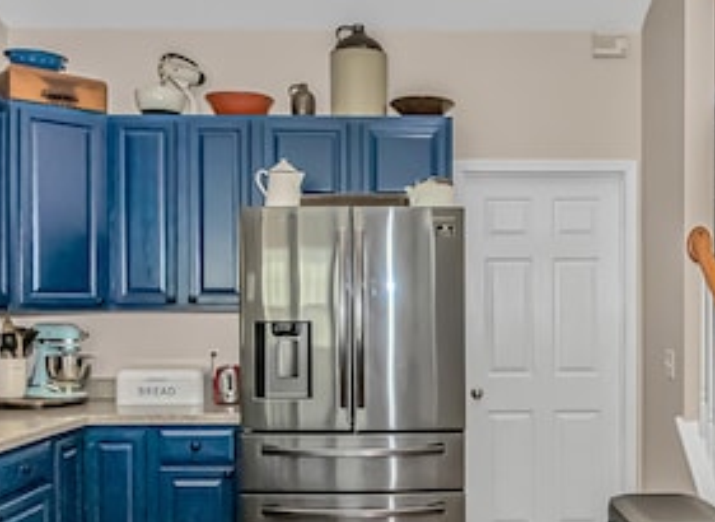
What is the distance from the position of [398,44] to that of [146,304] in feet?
6.01

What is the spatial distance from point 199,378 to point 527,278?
69.6 inches

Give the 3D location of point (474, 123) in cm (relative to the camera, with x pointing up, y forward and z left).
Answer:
(70, 484, -60)

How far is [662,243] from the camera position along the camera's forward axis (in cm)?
433

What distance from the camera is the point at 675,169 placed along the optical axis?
412 cm

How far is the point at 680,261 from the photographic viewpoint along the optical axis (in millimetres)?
4030

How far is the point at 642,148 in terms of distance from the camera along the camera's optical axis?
15.6 ft

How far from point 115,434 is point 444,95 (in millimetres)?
2335

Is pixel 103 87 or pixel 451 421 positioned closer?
pixel 451 421

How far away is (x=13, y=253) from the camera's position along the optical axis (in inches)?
165

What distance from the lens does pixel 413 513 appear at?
12.3ft

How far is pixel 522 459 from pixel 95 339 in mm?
2280

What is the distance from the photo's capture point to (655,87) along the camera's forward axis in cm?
453

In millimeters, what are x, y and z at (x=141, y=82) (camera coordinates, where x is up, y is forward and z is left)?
(910, 4867, 1111)

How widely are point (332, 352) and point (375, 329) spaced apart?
201mm

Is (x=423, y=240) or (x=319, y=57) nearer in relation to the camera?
(x=423, y=240)

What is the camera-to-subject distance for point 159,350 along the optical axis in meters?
4.75

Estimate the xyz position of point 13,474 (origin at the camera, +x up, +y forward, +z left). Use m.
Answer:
(-0.80, 3.45, 1.28)

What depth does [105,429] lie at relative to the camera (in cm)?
409

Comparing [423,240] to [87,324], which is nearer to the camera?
[423,240]

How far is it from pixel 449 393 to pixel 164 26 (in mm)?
2426
